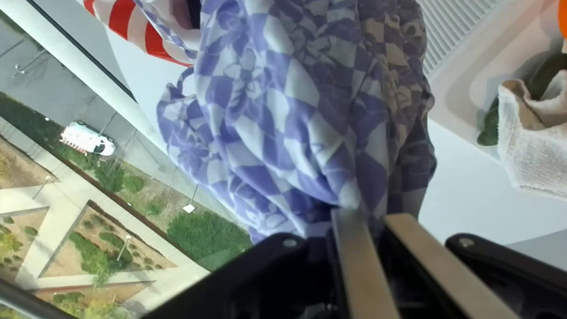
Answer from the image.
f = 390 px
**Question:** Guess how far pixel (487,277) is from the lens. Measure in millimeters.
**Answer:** 113

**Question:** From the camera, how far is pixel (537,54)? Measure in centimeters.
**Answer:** 40.0

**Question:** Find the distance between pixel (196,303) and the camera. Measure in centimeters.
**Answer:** 9.0

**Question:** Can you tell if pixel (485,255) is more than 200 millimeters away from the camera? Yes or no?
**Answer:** No

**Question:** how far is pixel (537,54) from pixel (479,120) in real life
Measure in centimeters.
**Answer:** 8.5

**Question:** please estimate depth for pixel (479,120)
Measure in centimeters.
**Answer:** 44.4

